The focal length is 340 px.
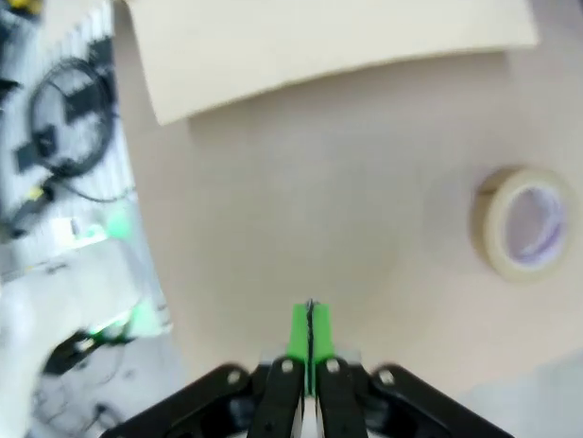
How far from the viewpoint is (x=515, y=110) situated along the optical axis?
0.962 ft

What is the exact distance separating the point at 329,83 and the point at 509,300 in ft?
1.004

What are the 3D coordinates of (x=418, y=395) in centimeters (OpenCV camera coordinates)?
(3.6, 4.9, 8.3)

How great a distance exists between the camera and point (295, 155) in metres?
0.340

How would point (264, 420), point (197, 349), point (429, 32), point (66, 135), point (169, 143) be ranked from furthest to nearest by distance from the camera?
point (66, 135), point (197, 349), point (169, 143), point (429, 32), point (264, 420)

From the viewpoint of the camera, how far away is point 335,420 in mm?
76

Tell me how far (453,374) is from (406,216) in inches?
7.87

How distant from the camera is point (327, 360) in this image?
105 millimetres

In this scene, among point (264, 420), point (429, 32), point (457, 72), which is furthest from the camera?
point (457, 72)

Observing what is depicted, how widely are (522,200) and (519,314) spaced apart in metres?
0.132

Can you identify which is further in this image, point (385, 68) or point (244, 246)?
point (244, 246)

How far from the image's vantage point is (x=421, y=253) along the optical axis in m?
0.333

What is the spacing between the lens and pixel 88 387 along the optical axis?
4.790 ft

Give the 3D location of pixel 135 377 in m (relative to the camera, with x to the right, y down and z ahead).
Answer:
(-0.754, 0.759, 1.406)

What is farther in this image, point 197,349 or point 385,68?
point 197,349

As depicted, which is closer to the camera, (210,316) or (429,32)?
(429,32)

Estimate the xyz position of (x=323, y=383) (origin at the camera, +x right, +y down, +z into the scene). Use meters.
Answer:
(0.009, 0.048, 0.092)

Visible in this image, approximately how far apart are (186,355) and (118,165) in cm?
34.6

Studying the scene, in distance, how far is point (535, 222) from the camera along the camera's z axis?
306mm

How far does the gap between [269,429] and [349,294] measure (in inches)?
11.24

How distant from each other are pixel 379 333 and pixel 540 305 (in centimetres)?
20.1

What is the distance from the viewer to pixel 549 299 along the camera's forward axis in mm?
313

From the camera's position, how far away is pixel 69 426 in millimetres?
1537
